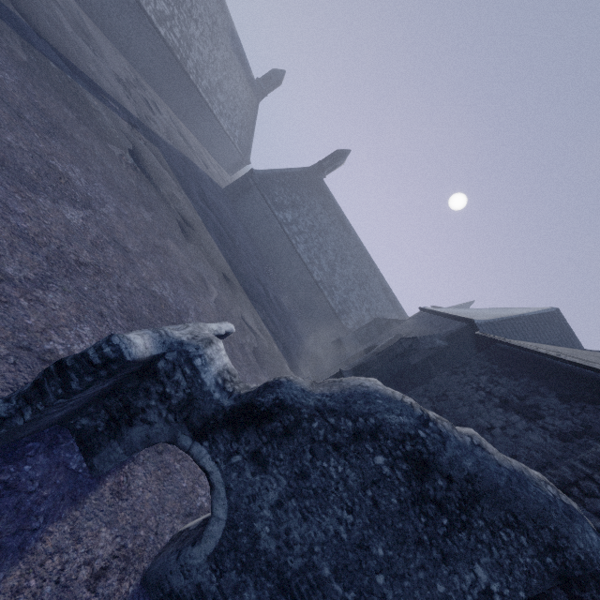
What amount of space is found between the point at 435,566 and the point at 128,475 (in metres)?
3.87

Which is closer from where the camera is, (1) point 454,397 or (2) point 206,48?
(1) point 454,397

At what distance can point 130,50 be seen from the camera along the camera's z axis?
20.5 m

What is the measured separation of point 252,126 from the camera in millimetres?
39594

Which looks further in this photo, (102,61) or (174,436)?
(102,61)

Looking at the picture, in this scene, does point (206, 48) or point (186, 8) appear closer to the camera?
point (186, 8)

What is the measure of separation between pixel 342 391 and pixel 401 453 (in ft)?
2.84

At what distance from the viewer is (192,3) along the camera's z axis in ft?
75.8

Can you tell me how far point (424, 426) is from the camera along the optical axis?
3236 mm

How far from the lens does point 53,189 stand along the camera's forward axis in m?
6.01

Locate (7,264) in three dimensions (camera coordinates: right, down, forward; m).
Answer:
(-4.10, -0.49, 4.21)

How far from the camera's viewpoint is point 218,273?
1263cm

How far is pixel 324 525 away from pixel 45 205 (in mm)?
6893

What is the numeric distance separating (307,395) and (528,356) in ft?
25.1

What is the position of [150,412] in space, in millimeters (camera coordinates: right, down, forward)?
(-1786, 1350, 3584)

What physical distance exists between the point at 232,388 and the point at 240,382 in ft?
0.92

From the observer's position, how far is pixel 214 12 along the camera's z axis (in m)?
26.2

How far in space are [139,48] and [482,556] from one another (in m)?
29.6

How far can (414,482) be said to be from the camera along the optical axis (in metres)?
3.13

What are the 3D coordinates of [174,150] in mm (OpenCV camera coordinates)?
(-7594, -9073, 18203)

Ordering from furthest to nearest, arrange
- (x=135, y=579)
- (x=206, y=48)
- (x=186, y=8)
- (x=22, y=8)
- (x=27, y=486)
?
(x=206, y=48) > (x=186, y=8) > (x=22, y=8) > (x=135, y=579) > (x=27, y=486)

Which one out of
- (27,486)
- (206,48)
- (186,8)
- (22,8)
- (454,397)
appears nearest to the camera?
(27,486)

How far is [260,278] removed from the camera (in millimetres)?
19938
